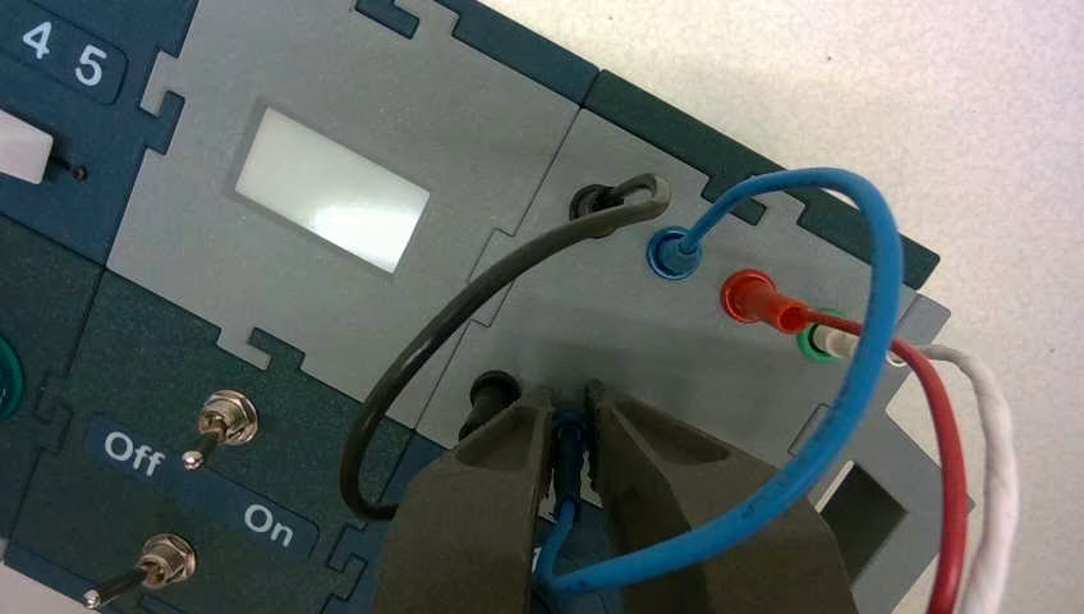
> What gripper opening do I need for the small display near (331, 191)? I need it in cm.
2.5 cm.
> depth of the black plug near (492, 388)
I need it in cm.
14.2 cm.
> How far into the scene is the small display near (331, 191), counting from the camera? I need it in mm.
144 mm.
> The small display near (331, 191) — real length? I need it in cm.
4.9 cm.
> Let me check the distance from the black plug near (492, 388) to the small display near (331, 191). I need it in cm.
6.7 cm.
